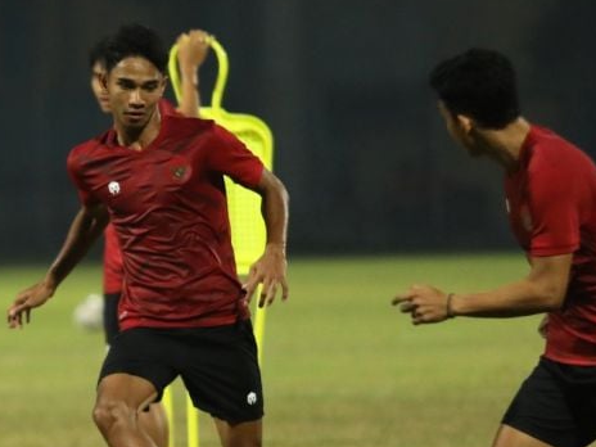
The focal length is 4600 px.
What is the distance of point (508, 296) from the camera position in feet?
47.6

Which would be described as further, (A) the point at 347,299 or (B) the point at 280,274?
(A) the point at 347,299

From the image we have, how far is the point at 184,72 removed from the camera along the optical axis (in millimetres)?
20255

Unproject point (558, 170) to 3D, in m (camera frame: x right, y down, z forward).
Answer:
(0.83, -0.17, 14.67)

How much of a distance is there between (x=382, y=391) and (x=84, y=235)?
1356 cm

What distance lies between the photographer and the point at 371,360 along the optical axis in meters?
36.0

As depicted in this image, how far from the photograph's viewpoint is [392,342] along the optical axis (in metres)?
39.4

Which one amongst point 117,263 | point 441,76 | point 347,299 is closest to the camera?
point 441,76

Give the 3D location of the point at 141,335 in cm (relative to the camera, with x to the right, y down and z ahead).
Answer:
(-58, 42, 1715)

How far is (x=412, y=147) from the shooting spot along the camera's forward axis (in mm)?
79796

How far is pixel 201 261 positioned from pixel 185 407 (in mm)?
12804

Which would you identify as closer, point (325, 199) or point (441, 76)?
point (441, 76)

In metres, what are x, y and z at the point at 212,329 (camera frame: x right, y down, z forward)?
(-0.32, 0.40, 17.19)

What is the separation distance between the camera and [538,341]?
38.3 m

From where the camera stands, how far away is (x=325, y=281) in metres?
56.3

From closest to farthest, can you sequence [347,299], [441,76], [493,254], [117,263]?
1. [441,76]
2. [117,263]
3. [347,299]
4. [493,254]

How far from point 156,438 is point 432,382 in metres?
12.1

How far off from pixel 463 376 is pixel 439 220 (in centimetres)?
4599

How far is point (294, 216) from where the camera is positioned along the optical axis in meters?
78.0

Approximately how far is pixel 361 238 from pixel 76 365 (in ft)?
136

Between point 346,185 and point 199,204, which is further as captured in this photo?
point 346,185

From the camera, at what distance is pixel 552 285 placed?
1459 cm

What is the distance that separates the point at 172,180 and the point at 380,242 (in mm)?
60281
